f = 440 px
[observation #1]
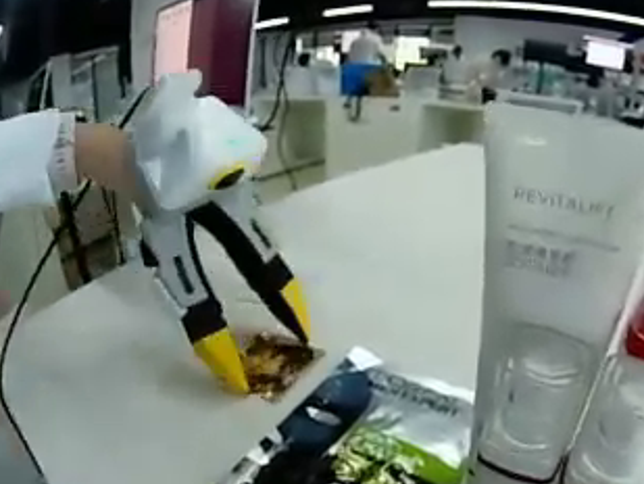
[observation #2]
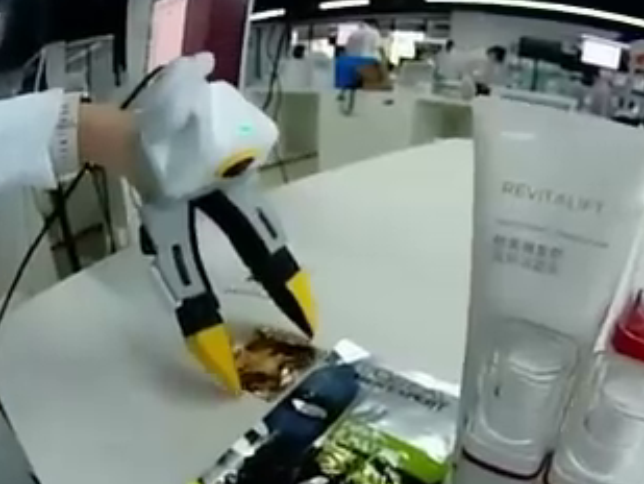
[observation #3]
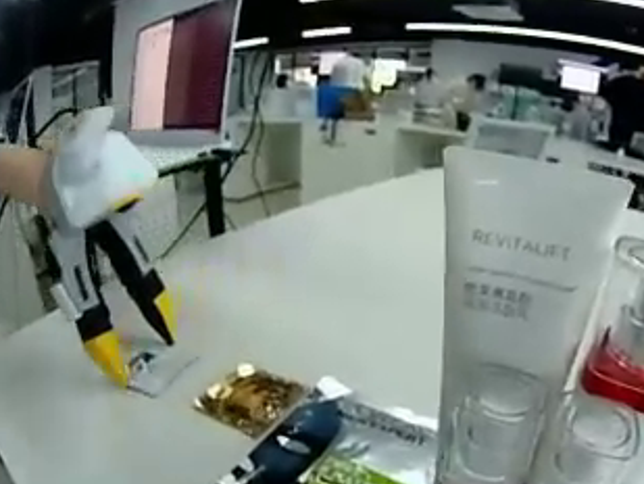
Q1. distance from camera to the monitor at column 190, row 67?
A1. Approximately 68.6 cm

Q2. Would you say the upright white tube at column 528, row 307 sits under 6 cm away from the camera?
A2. No

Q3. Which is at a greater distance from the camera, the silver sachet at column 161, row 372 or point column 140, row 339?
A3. Point column 140, row 339

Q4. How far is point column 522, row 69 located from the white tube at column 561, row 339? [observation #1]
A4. Approximately 480.6 cm

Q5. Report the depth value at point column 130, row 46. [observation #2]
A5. Approximately 388.4 cm

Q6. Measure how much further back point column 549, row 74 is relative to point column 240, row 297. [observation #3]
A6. Approximately 376.3 cm

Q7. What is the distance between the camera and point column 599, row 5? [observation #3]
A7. Approximately 364.2 cm

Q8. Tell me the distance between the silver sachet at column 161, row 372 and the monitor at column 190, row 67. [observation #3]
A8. Approximately 53.4 cm

